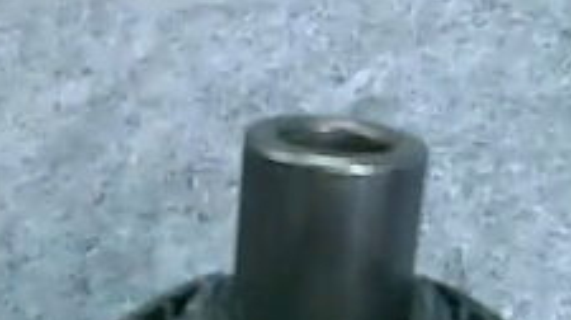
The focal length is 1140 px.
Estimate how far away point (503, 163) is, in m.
0.20
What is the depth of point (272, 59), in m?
0.21
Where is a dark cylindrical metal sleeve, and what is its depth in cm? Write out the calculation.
Location: (331, 204)
Edges: (232, 299), (409, 316)
Size in pixels = √((409 - 232)² + (316 - 299)²) = 178 px
Actual size ≈ 1.9 cm
Distance = focal length · actual size / size in pixels = 1140 · 1.9 / 178 = 12.2 cm
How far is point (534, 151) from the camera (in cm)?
20.1
